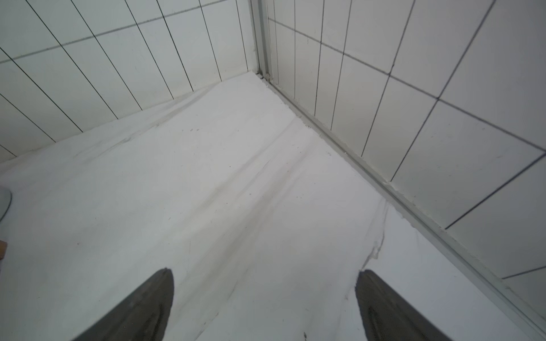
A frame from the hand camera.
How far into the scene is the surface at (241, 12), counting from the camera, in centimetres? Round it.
approx. 44 cm
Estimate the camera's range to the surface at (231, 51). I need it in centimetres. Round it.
approx. 48 cm
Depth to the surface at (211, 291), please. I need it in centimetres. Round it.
approx. 19 cm
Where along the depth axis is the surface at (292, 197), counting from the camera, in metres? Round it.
approx. 0.25 m
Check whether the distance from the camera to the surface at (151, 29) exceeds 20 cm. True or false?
true
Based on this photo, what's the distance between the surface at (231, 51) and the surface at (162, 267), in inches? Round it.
approx. 18 in
